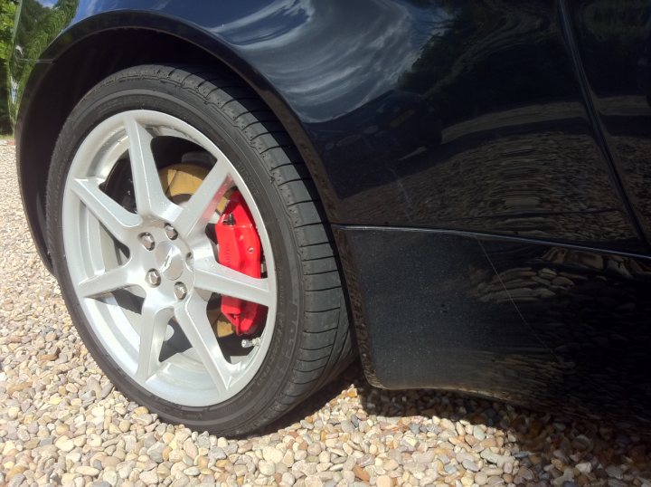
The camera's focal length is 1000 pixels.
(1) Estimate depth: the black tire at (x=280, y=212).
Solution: The black tire at (x=280, y=212) sits about 1.62 m away.
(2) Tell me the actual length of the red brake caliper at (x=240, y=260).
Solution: Best guess, 0.26 m.
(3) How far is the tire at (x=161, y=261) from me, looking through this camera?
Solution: Its depth is about 1.84 m.
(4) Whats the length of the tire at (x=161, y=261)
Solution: Looks like 0.69 m.
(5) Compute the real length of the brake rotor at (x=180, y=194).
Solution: Best guess, 0.35 m.
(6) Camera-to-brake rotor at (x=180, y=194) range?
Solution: It's 1.97 m away.
